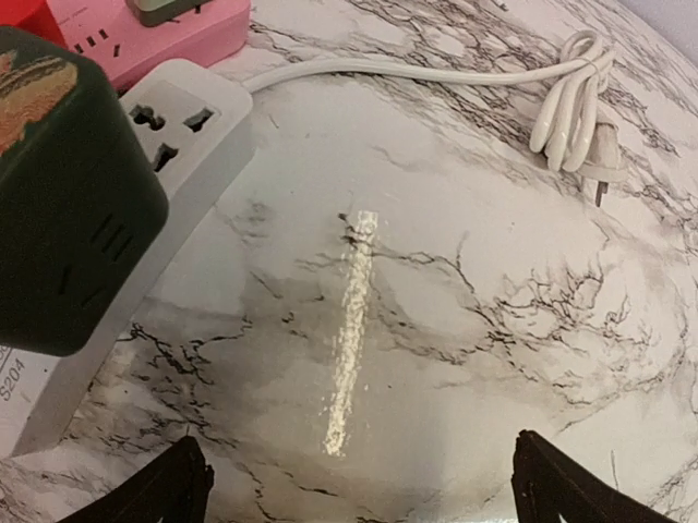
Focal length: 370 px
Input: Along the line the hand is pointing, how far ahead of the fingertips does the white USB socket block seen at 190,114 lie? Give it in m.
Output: ~0.064 m
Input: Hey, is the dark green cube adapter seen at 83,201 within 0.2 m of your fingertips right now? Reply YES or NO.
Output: YES
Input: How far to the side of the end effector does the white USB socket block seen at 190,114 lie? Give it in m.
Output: 0.060 m to the left
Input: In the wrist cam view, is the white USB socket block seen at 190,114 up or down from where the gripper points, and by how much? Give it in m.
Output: 0.089 m up
